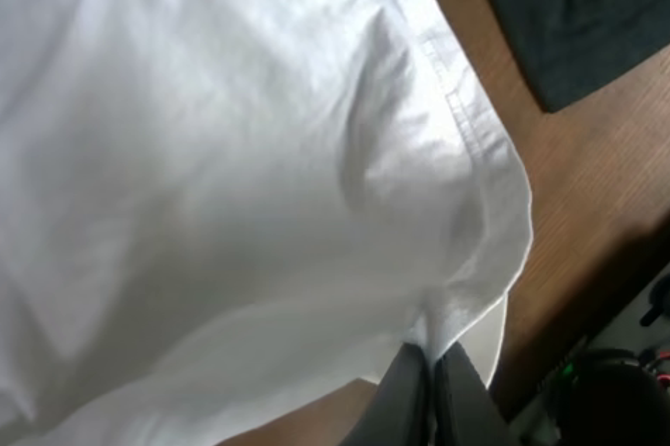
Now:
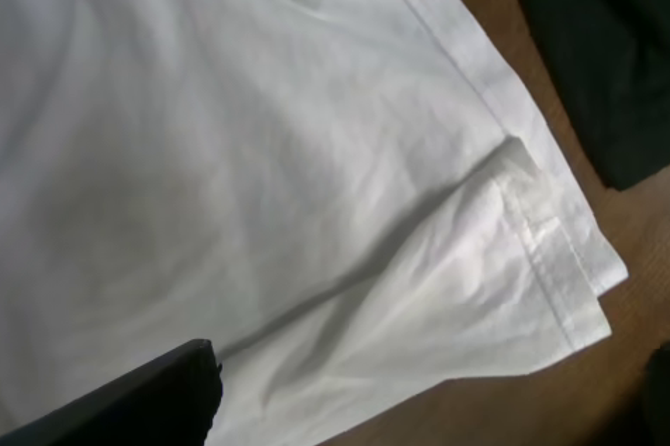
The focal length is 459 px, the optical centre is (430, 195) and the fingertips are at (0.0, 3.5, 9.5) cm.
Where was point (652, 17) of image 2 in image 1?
out of view
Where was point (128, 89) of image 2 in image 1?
[138, 25]
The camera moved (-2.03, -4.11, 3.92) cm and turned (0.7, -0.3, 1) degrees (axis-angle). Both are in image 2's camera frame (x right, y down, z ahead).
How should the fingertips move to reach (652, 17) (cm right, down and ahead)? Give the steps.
In image 1: out of view, so can't triangulate
Depth ~ 19.1 cm
Right of the camera = (x - centre x) * depth / focal length = (652 - 430) * 19.1 / 459 = 9.2 cm
Down from the camera = (y - centre y) * depth / focal length = (17 - 195) * 19.1 / 459 = -7.4 cm
From the fingertips = (right, down, depth) - fingertips = (9.2, -7.4, 19.1) - (0.0, 3.5, 9.5) = (9.2, -10.9, 9.6) cm
Would the fingertips close on that exact spot? no
